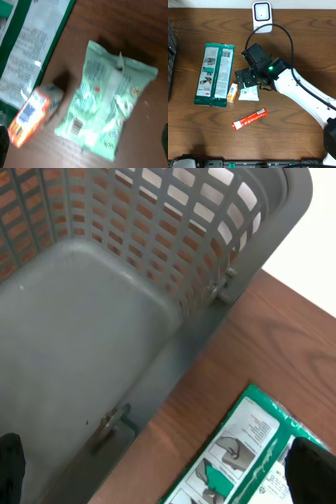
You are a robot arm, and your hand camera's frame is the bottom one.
1. Measure how far the grey basket located at column 68, row 313 is from the gripper's fingertips. In cm, please. Just the number.
38.4
